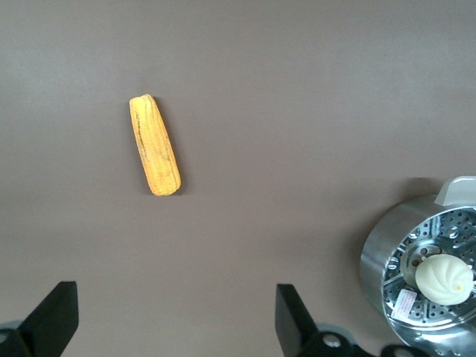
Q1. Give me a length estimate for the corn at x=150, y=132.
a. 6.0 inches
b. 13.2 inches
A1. a. 6.0 inches

